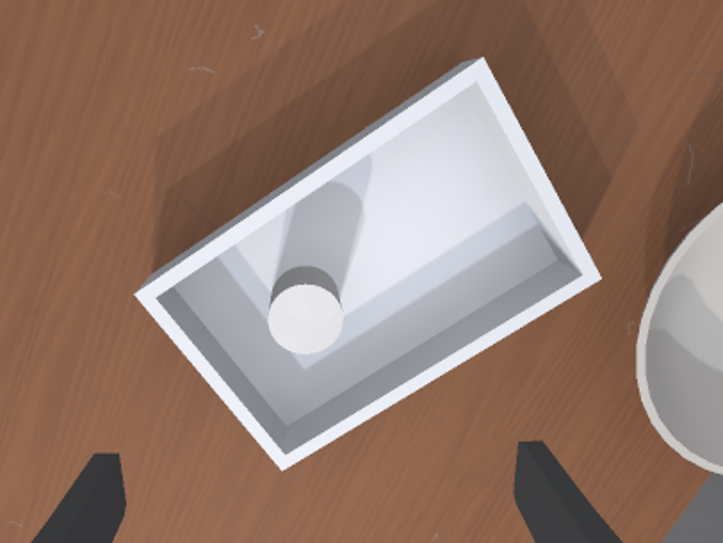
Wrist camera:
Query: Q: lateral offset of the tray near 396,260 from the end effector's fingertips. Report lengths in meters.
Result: Right: 0.027 meters.
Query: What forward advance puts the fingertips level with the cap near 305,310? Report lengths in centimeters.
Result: 7.8 centimeters.
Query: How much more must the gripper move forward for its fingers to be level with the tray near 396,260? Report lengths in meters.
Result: 0.098 meters.
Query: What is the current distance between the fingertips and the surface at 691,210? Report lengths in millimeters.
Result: 168 millimeters.
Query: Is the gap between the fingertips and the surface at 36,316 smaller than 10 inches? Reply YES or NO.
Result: YES.
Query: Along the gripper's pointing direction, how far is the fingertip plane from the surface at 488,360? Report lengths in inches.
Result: 4.0 inches.
